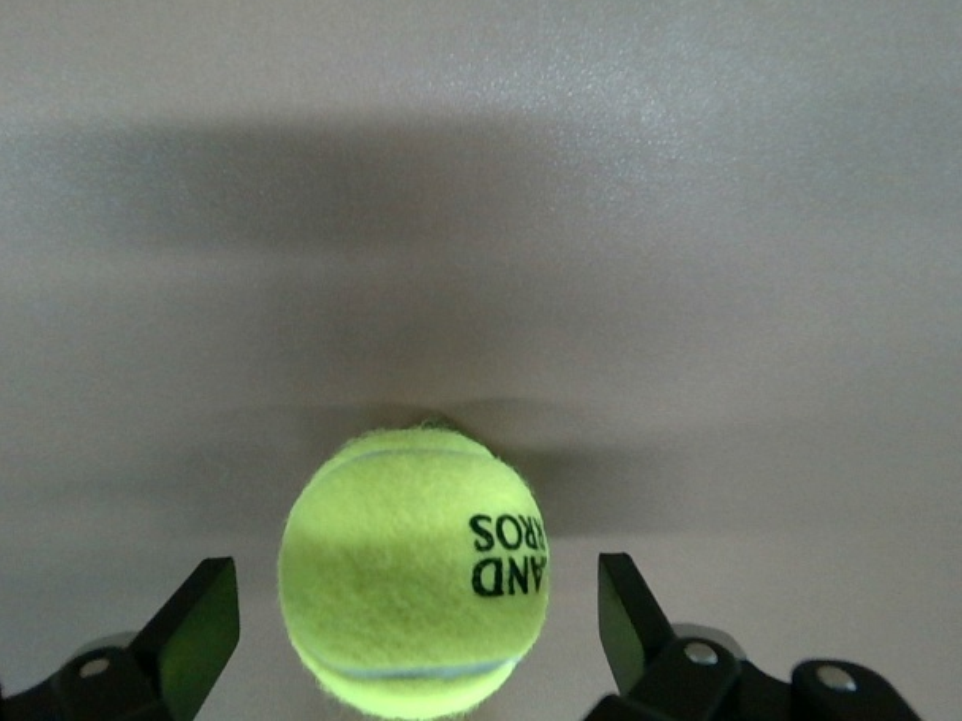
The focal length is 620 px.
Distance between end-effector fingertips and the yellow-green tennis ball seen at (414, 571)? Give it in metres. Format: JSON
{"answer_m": 0.04}
